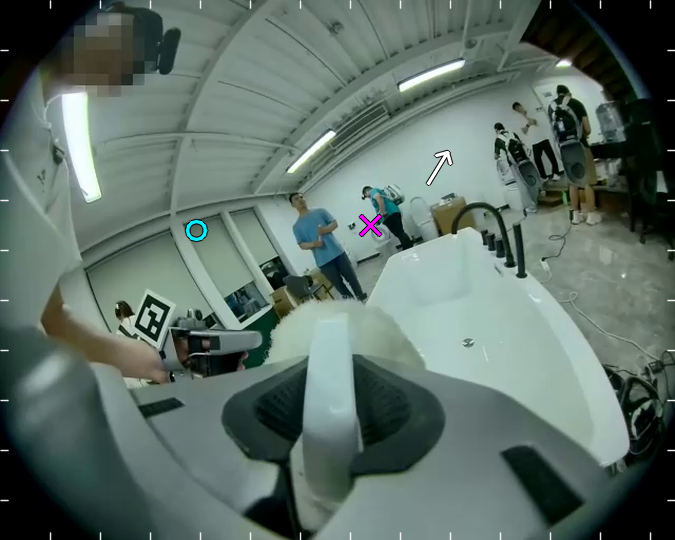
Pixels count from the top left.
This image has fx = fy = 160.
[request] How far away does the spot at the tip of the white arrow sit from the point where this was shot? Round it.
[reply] 8 ft
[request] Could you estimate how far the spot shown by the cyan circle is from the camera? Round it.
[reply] 7 ft
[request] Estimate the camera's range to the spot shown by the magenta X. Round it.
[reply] 12 ft
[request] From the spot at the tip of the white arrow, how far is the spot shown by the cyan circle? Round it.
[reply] 16 ft
